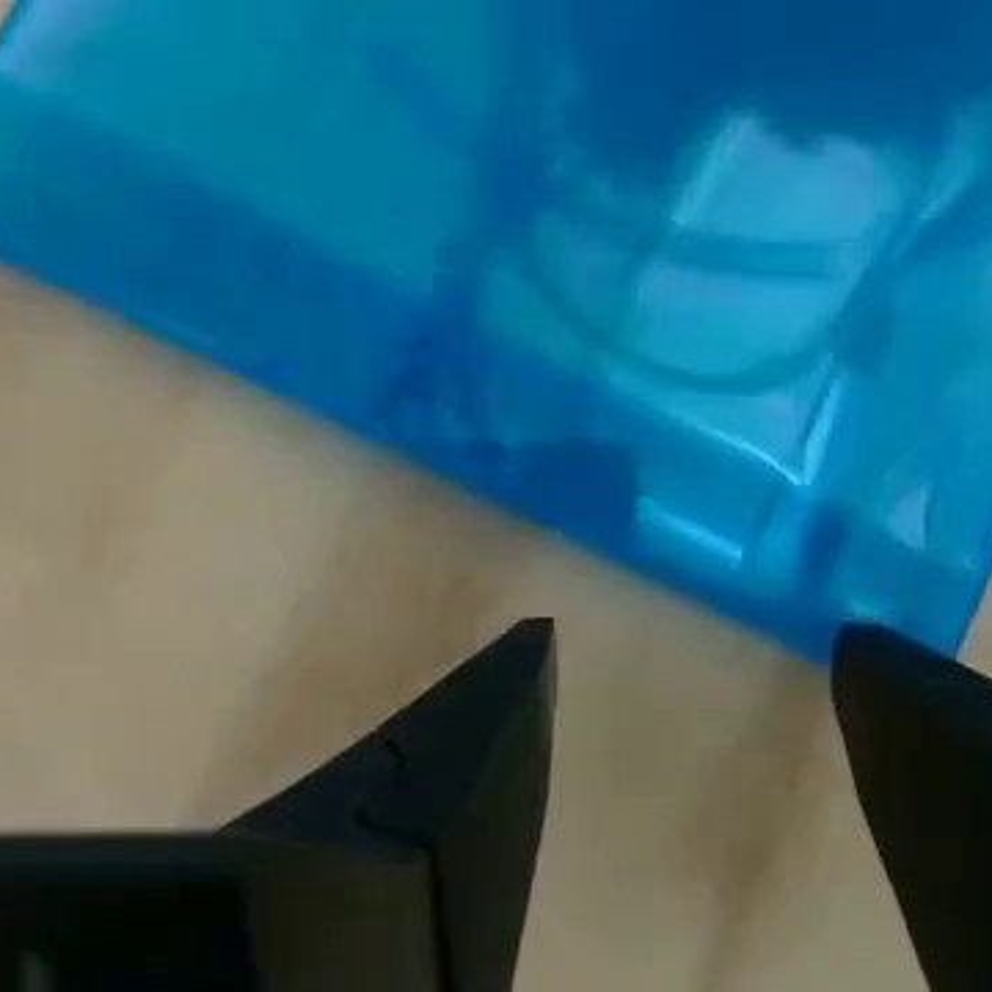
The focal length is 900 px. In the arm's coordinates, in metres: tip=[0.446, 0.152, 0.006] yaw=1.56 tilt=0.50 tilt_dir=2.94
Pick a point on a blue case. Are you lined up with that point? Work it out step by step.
Blue case: pixel (668, 252)
Spot straight below the gripper: (691, 651)
Error right in the image ≈ -0.004 m
Error up in the image ≈ 0.052 m
Image right, in the arm's axes = (cos(yaw), sin(yaw)) = (cos(1.56), sin(1.56)) = (0.011, 1.000)
Image up, in the arm's axes = (-sin(yaw), cos(yaw)) = (-1.000, 0.011)
Move = error right * image right + error up * image up = -0.004 * (0.011, 1.000) + 0.052 * (-1.000, 0.011) = (-0.052, -0.003) m
New position = tip + move = (0.446, 0.152) + (-0.052, -0.003) = (0.394, 0.149) m
Length of the move = sqrt((-0.052)^2 + (-0.003)^2) = 0.052 m
Lined up (within 0.02 m)? 0.052 >= 0.02, so no
